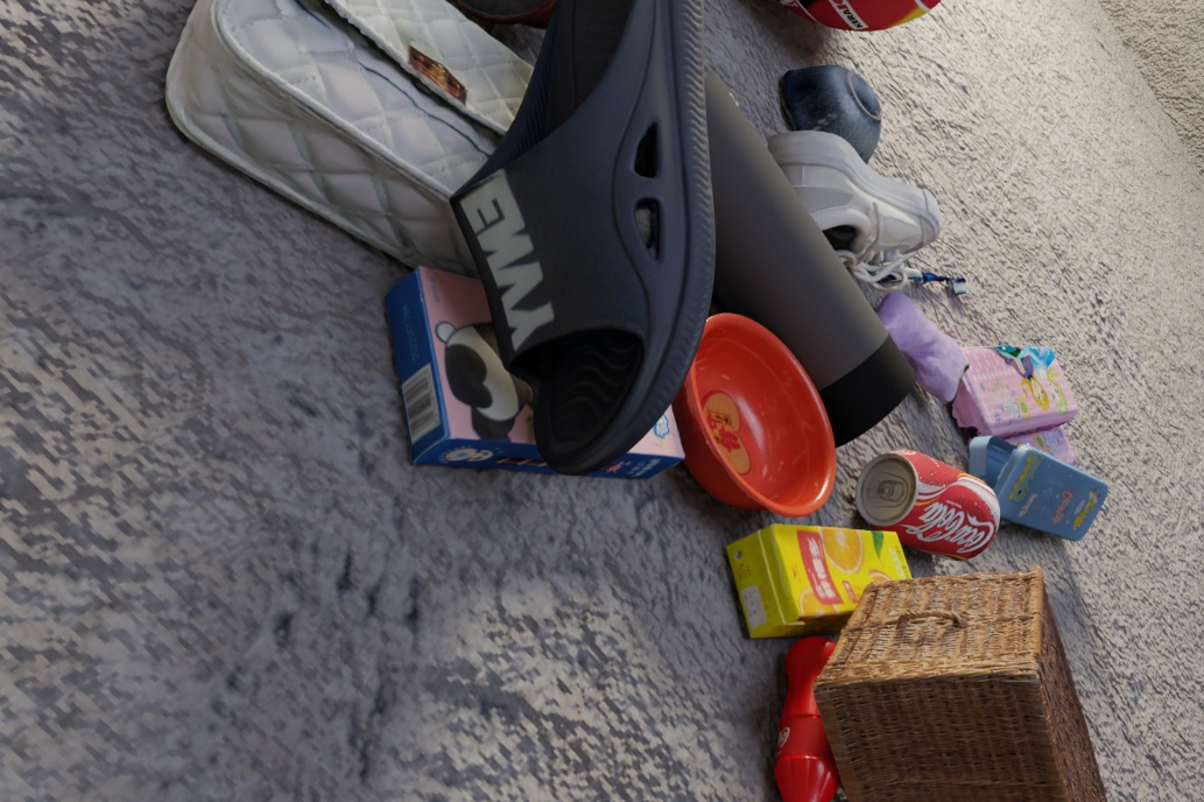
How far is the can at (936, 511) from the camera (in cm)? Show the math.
Opposite edges: (860, 473), (995, 535)
True size across the line of sight ≈ 10.6 cm
Size in the image = √((995 - 860)² + (535 - 473)²) = 149 px
Focal length ≈ 1070 px
Depth = focal length × true size / size in the image = 1070 × 10.6 / 149 = 76.1 cm
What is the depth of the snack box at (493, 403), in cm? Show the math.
Opposite edges: (400, 394), (674, 414)
True size across the line of sight ≈ 13.8 cm
Size in the image = √((674 - 400)² + (414 - 394)²) = 275 px
Depth = focal length × true size / size in the image = 1070 × 13.8 / 275 = 53.7 cm
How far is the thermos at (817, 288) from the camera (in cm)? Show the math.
Opposite edges: (706, 83), (909, 395)
True size across the line of sight ≈ 24.5 cm
Size in the image = √((909 - 706)² + (395 - 83)²) = 372 px
Depth = focal length × true size / size in the image = 1070 × 24.5 / 372 = 70.5 cm
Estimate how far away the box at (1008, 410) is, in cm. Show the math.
Opposite edges: (950, 404), (1077, 404)
True size across the line of sight ≈ 11.9 cm
Size in the image = 1077 - 950 = 127 px
Depth = focal length × true size / size in the image = 1070 × 11.9 / 127 = 100.3 cm
